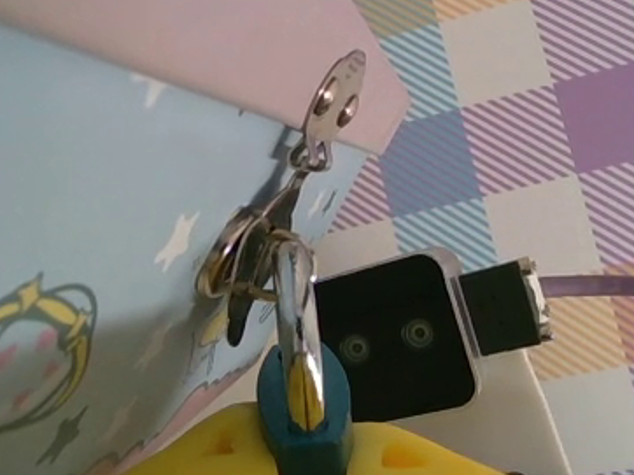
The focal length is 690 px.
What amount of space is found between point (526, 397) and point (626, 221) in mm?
489

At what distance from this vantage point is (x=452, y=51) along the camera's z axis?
25.94 inches

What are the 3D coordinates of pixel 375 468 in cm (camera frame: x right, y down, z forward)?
(0.7, 2.6, 7.8)

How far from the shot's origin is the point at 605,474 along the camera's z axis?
0.62 m

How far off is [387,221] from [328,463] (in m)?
0.60

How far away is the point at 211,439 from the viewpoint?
3.35 inches

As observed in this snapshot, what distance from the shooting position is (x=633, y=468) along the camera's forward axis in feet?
2.01

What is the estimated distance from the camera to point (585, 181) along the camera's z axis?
62.7 cm

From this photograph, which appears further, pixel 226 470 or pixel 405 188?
pixel 405 188

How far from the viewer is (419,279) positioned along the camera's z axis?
7.20 inches

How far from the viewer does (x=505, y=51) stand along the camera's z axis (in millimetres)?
646

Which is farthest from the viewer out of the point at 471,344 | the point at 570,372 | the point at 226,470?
the point at 570,372

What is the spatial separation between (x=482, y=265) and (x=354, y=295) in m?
0.48

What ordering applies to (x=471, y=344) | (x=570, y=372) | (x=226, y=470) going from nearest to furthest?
(x=226, y=470) < (x=471, y=344) < (x=570, y=372)

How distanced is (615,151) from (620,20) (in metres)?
0.12

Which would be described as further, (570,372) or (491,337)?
(570,372)

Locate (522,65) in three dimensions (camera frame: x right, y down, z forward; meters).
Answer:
(0.195, -0.163, 0.642)

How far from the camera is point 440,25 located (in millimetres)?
662

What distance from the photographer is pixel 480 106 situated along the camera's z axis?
0.65 m

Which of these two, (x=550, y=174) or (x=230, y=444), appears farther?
(x=550, y=174)

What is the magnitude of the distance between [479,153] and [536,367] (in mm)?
204

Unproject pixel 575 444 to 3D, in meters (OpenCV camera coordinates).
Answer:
(0.231, 0.185, 0.624)
